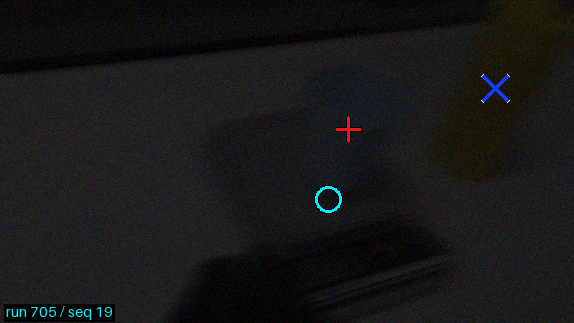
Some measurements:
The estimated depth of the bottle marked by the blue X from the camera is 50.5 centimetres.
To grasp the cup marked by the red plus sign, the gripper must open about 6.6 centimetres.
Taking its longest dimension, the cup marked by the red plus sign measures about 10.2 centimetres.
